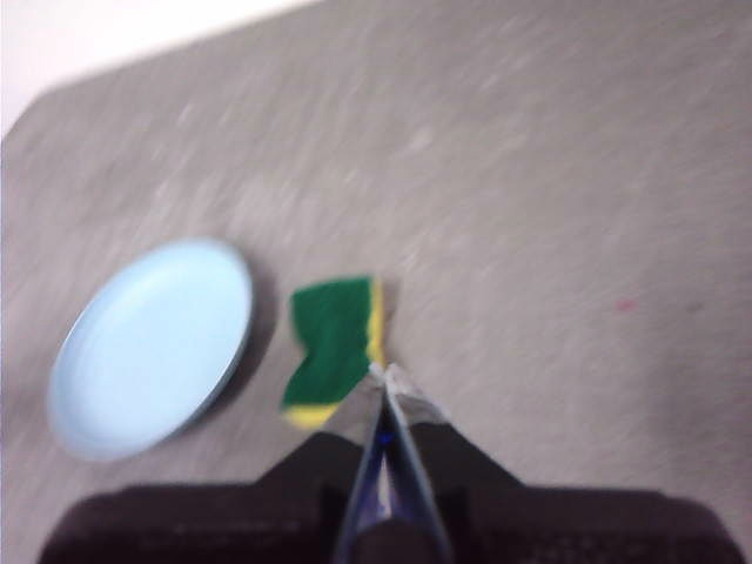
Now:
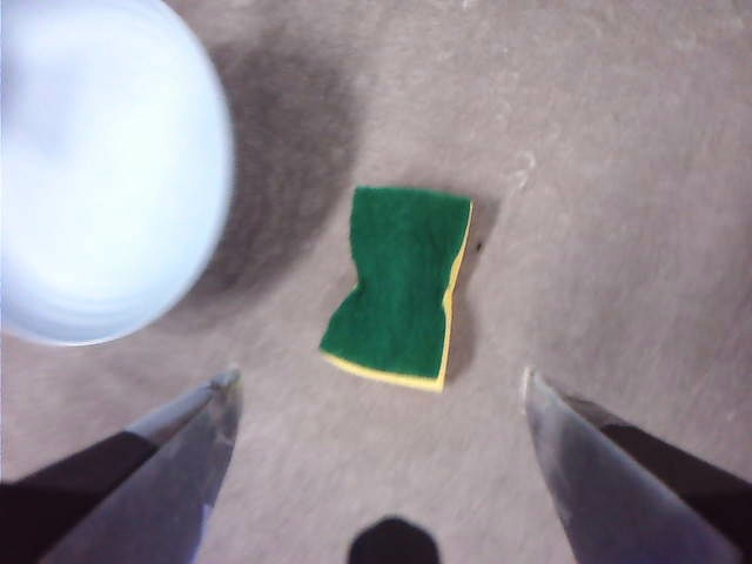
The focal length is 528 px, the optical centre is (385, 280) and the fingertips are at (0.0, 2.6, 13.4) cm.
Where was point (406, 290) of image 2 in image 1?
[336, 347]
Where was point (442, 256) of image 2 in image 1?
[360, 318]
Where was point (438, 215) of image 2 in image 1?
[351, 292]
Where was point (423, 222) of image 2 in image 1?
[341, 299]
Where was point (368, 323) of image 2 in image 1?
[314, 377]
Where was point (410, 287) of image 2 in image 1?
[338, 344]
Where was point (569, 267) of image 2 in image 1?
[455, 308]
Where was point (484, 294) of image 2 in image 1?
[403, 342]
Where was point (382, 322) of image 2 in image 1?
[323, 372]
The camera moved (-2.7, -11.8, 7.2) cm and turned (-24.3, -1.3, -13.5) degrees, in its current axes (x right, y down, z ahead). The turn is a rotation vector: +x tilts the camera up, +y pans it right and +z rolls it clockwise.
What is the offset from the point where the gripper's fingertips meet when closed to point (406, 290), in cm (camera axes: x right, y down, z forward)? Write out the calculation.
Match in image 1: (336, 347)
Lens distortion: small
Without the rotation = (336, 347) rotated by (24.3, 1.3, 13.5) degrees = (359, 107)
Shift in y = 107 - 290 = -183 px
Pixels from centre = 107 - 280 = -173 px
Depth = (focal length · move down - pixels from centre · move ahead) / shift = (528 · (-11.8) - (-173) · 7.2) / (-183) = (-6230.4 - (-1245.6)) / (-183) = -4984.8 / (-183) = 27.2 cm
Right of the camera = (x - centre x) · depth / focal length = (406 - 385) · 27.2 / 528 = 1.1 cm
Down from the camera = (y - centre y) · depth / focal length = (290 - 280) · 27.2 / 528 = 0.5 cm
Offset = (right, down, depth) - fingertips = (1.1, 0.5, 27.2) - (0.0, 2.6, 13.4) = (1.1, -2.1, 13.8) cm
Between the fingers? no
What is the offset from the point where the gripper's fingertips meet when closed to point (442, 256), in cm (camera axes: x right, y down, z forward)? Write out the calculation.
Match in image 1: (360, 318)
Lens distortion: small
Without the rotation = (360, 318) rotated by (24.3, 1.3, 13.5) degrees = (390, 82)
Shift in y = 82 - 256 = -174 px
Pixels from centre = 82 - 280 = -198 px
Depth = (focal length · move down - pixels from centre · move ahead) / shift = (528 · (-11.8) - (-198) · 7.2) / (-174) = (-6230.4 - (-1425.6)) / (-174) = -4804.8 / (-174) = 27.6 cm
Right of the camera = (x - centre x) · depth / focal length = (442 - 385) · 27.6 / 528 = 3.0 cm
Down from the camera = (y - centre y) · depth / focal length = (256 - 280) · 27.6 / 528 = -1.3 cm
Offset = (right, down, depth) - fingertips = (3.0, -1.3, 27.6) - (0.0, 2.6, 13.4) = (3.0, -3.9, 14.2) cm
Between the fingers? no
